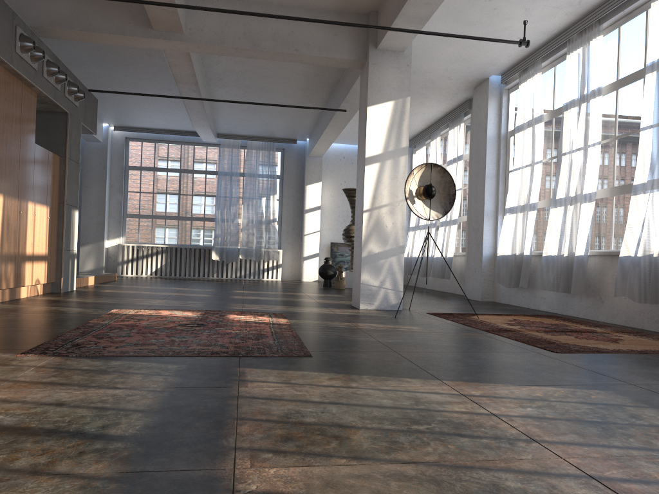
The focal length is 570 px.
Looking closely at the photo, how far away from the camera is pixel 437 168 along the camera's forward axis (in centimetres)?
724

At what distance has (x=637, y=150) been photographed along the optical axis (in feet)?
22.0

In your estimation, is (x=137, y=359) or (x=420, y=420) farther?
(x=137, y=359)

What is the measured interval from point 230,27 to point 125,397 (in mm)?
6063

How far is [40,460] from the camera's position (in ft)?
5.78

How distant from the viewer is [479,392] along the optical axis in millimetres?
2907

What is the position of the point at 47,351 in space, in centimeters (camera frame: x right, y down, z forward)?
(-193, 58, 360)

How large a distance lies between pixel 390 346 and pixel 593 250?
168 inches

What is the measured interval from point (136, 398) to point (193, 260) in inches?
525

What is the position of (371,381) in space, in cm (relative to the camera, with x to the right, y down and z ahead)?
(10, 66, 307)

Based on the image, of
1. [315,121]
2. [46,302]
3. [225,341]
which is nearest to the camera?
[225,341]

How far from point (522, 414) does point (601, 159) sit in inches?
228

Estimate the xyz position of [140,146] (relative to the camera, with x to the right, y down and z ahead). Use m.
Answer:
(-5.79, -3.07, 15.47)

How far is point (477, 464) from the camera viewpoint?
1.86 metres

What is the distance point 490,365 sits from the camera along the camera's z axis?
370 cm

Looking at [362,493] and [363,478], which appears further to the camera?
[363,478]

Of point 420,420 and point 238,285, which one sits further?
point 238,285

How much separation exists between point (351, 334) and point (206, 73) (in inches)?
286

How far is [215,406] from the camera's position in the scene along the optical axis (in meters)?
2.45

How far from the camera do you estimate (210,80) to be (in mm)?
10863

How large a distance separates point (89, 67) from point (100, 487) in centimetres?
1053

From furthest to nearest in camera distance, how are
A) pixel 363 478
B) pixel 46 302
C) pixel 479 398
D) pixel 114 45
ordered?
pixel 114 45, pixel 46 302, pixel 479 398, pixel 363 478

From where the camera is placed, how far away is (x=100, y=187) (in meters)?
15.0
